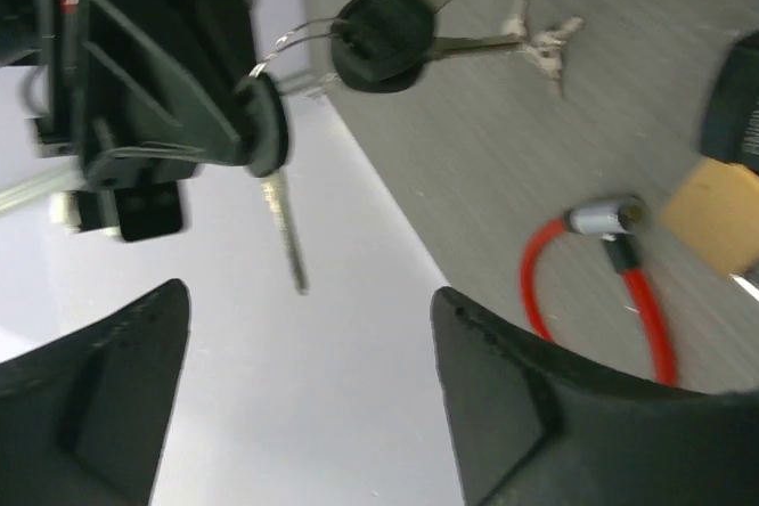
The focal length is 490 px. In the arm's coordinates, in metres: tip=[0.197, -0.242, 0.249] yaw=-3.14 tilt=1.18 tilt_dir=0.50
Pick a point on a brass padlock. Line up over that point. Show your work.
Brass padlock: pixel (726, 215)
Where the gripper would land: right of the picture
Error right in the picture ~ 0.045 m (as if seen from straight overhead; perspective puts the point's pixel left of the landing spot)
Error up in the picture ~ -0.092 m
Picture right, in the arm's axes = (cos(yaw), sin(yaw)) = (cos(-3.14), sin(-3.14)) = (-1.000, -0.002)
Picture up, in the arm's axes = (-sin(yaw), cos(yaw)) = (0.002, -1.000)
Move = error right * picture right + error up * picture up = 0.045 * (-1.000, -0.002) + (-0.092) * (0.002, -1.000) = (-0.045, 0.092) m
Target = tip + move = (0.197, -0.242) + (-0.045, 0.092) = (0.152, -0.150) m
Distance to move = sqrt((-0.045)**2 + 0.092**2) = 0.102 m
Lined up before moving (within 0.02 m)? 0.102 >= 0.02, so no
